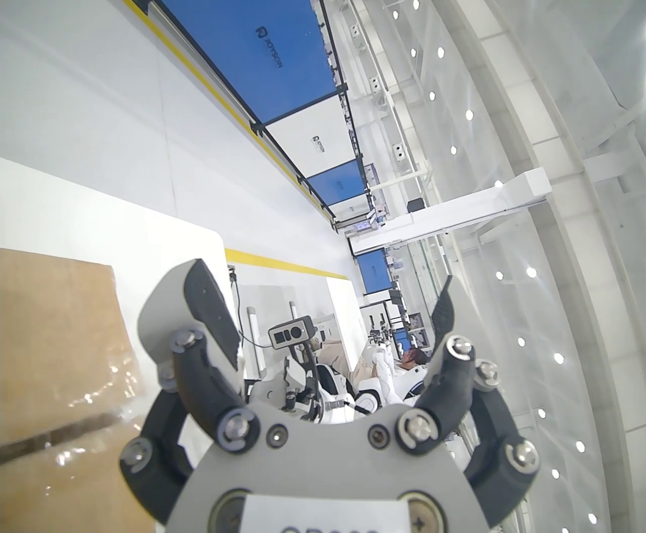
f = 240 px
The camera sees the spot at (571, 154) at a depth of 12 feet.
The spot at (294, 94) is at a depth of 8 feet.
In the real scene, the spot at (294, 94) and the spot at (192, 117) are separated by 4 feet, point to point.
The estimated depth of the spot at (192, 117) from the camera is 6 feet.
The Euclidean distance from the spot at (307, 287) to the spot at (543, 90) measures 16 feet.
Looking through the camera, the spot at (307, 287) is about 10 feet away.
